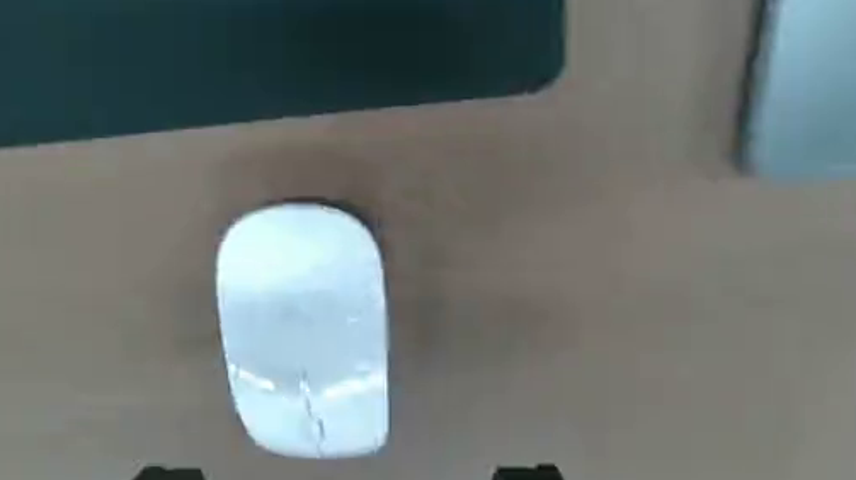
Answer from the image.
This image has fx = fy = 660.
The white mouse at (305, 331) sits 22.1cm from the camera.
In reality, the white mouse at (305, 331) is 5.7cm wide.
